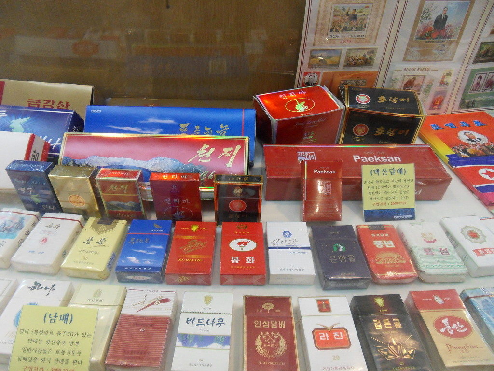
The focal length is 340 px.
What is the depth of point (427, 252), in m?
0.450
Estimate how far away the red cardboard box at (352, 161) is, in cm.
56.9
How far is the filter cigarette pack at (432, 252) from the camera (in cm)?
46.1
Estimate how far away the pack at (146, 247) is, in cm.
45.1
